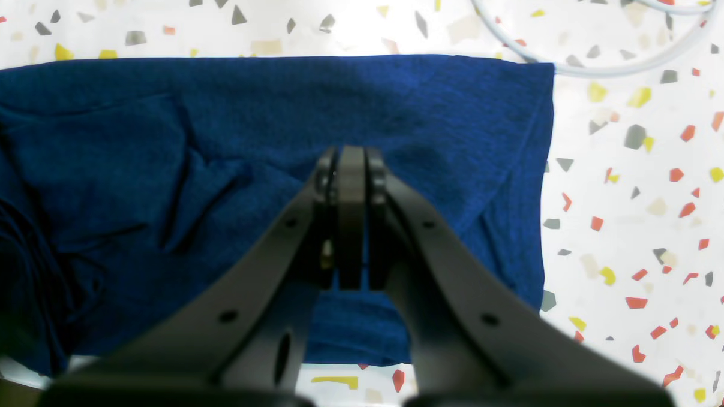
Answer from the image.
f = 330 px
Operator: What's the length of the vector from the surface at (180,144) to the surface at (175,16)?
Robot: About 72 millimeters, straight-line.
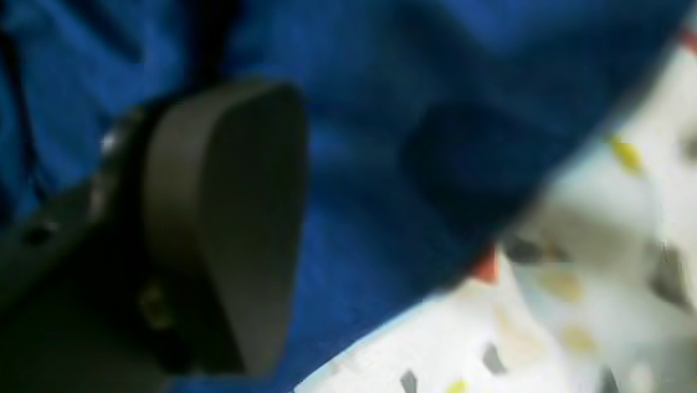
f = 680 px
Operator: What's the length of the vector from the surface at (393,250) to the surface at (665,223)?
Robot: About 68 millimeters, straight-line.
